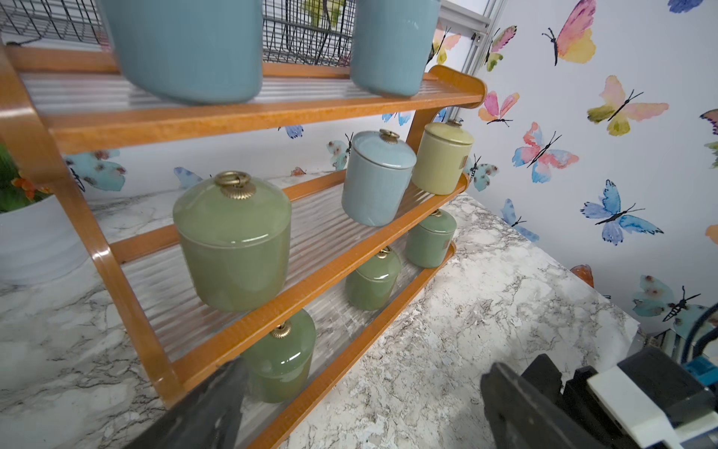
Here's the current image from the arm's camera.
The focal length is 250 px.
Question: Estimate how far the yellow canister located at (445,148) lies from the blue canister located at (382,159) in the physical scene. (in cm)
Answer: 14.8 cm

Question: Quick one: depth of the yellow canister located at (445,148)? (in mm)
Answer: 372 mm

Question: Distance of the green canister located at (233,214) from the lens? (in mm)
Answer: 163 mm

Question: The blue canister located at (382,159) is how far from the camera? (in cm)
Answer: 27.2 cm

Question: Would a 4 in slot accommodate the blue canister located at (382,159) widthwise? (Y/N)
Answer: Y

